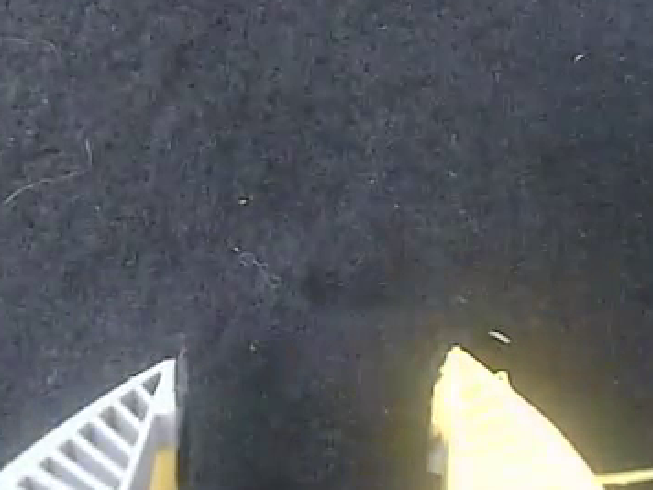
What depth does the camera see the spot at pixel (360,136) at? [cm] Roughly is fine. 17
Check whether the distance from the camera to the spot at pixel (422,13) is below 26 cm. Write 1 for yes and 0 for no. 1
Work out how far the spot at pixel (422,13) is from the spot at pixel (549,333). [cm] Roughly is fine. 7
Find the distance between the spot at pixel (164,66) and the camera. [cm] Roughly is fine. 17
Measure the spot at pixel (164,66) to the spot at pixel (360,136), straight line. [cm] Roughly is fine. 4
